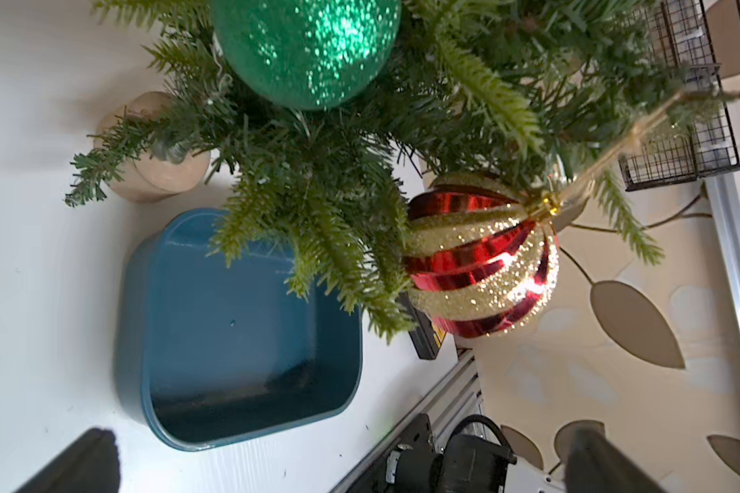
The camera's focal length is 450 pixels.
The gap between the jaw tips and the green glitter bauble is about 3.7 inches.
